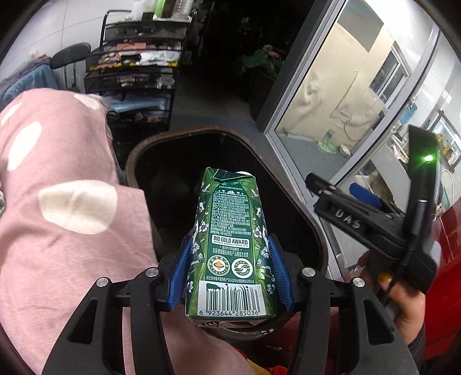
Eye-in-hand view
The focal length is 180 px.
Does a 25 millimeters opening suffice to grasp the green carton across its width?
Options: No | Yes
Answer:
No
Please tell me the depth of the green carton as seen from the camera.
Options: 83 millimeters | 168 millimeters | 689 millimeters | 340 millimeters
Answer:
83 millimeters
